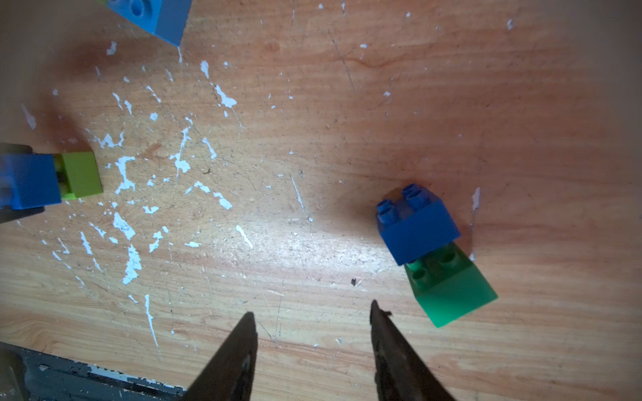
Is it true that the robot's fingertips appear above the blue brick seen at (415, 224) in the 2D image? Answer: No.
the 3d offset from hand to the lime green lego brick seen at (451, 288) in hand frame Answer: Travel 3 in to the right, 0 in up and 1 in forward.
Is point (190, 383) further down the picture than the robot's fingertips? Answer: Yes.
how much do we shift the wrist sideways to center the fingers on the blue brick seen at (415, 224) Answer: 2 in to the right, roughly.
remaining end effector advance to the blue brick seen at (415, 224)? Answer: 1 in from the fingertips.
